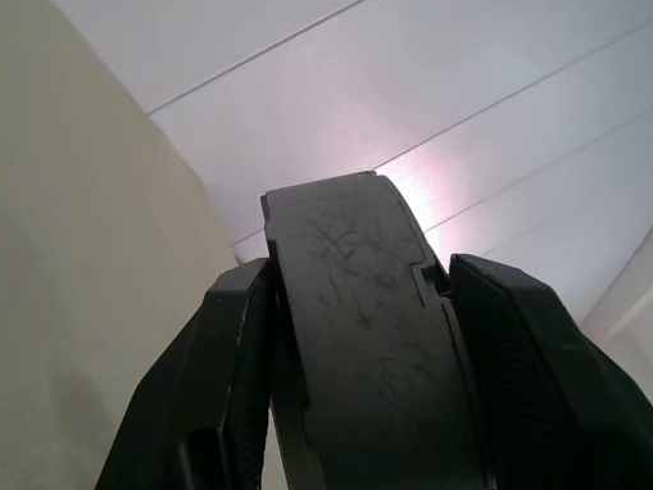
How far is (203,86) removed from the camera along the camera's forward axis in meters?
0.663

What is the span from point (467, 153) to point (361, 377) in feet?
2.954

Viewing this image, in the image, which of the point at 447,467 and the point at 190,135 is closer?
the point at 447,467

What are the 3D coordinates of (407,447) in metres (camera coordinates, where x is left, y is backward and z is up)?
(-0.013, -0.081, -0.032)

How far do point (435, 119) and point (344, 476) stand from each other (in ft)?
2.754

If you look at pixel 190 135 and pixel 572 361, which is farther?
pixel 190 135

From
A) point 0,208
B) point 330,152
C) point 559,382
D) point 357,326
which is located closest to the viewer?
point 559,382

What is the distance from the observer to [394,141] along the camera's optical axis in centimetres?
87.5

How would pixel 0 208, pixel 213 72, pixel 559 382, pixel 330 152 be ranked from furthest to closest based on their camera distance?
pixel 330 152, pixel 213 72, pixel 0 208, pixel 559 382

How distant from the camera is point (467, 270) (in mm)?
91

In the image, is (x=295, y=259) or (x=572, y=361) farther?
(x=295, y=259)

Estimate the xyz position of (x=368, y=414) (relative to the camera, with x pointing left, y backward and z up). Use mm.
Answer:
(-7, -82, -28)

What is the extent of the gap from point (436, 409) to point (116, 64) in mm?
620

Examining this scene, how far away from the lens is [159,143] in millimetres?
649

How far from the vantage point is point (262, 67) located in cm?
67.4

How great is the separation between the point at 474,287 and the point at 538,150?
0.982 metres

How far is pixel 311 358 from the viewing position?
8.6 centimetres

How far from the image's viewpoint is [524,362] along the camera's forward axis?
0.233 ft

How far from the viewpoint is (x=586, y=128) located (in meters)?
0.964

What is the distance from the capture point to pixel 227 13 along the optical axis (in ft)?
1.940

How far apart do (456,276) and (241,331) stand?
0.043 meters

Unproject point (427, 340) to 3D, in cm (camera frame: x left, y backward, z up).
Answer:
(-1.8, -8.9, -1.7)
